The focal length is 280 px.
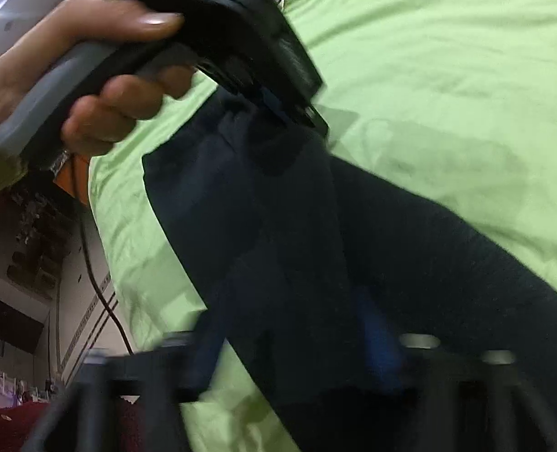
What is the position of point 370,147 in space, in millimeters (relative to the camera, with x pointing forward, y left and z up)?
(186, -65, 56)

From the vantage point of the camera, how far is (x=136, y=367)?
0.07 meters

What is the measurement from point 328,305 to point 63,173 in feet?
9.07

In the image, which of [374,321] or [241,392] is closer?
[374,321]

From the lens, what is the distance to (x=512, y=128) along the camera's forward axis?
12.3cm

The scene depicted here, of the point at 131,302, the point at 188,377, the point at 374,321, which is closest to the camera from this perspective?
the point at 188,377

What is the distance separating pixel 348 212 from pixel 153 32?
0.480ft

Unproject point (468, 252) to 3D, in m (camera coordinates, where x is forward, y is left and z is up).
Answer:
(0.117, -0.094, -0.014)

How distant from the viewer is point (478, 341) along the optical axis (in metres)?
0.10

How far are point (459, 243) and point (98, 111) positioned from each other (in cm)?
20.0

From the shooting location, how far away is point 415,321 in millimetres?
119

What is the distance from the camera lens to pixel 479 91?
0.482 feet

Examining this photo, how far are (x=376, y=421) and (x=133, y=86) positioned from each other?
7.84 inches

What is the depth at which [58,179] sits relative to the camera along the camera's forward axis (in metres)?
1.98

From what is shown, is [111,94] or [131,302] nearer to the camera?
[111,94]

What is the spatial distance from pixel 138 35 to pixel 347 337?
182 mm

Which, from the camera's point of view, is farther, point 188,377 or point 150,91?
point 150,91

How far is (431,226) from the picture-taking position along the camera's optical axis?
0.13 m

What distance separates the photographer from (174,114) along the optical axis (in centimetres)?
45.0

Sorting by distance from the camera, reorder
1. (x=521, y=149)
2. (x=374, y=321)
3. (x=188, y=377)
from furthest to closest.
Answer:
(x=521, y=149) > (x=374, y=321) > (x=188, y=377)

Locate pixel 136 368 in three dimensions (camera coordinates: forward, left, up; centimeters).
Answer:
(7.0, 4.4, -4.4)

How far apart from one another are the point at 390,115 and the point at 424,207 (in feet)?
0.29

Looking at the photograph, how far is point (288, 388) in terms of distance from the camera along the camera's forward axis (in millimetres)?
128
